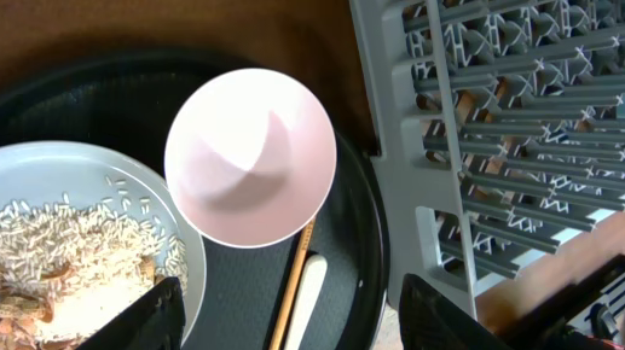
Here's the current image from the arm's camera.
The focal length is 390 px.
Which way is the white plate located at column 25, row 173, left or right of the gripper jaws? Left
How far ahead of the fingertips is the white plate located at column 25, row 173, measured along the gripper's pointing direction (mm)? 142 mm
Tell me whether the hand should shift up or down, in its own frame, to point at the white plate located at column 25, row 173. Down
